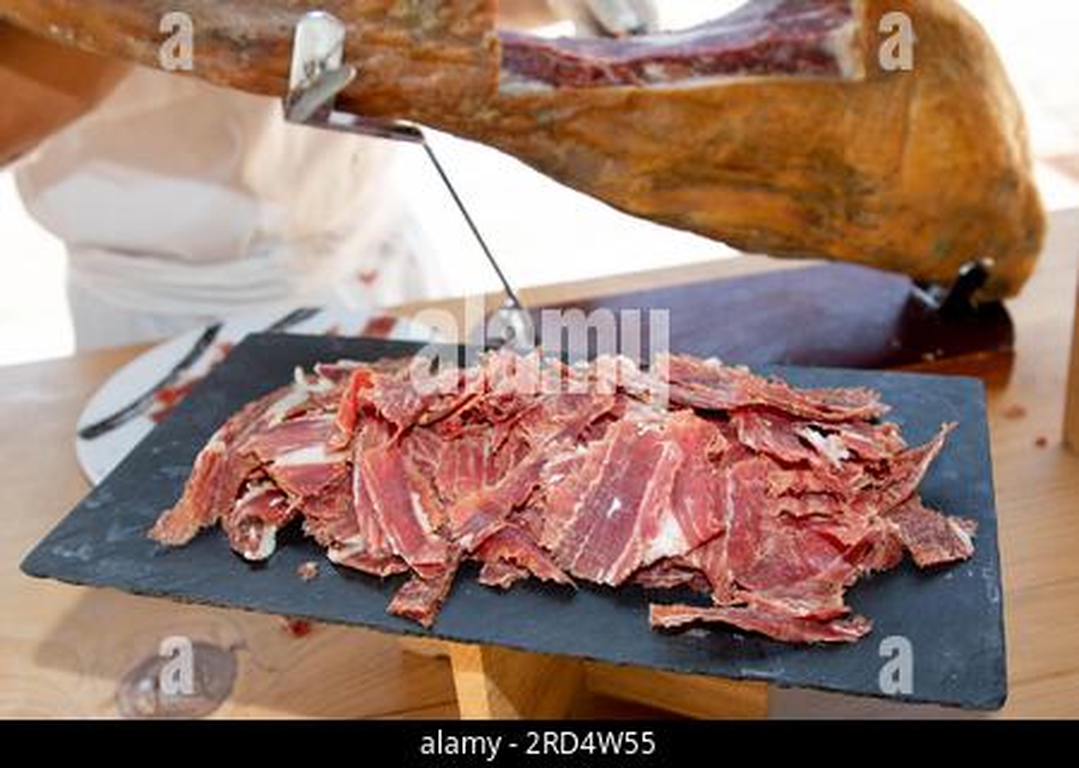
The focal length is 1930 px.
Estimate the actual length of the black slate serving board. I need it in cm. -> 31.0 centimetres
What is the real-world size of the sliced cured ham at its longest? I need it in cm. -> 26.9 centimetres
How far back from the lens is the black slate serving board? I need it in cm. -> 63.5 centimetres
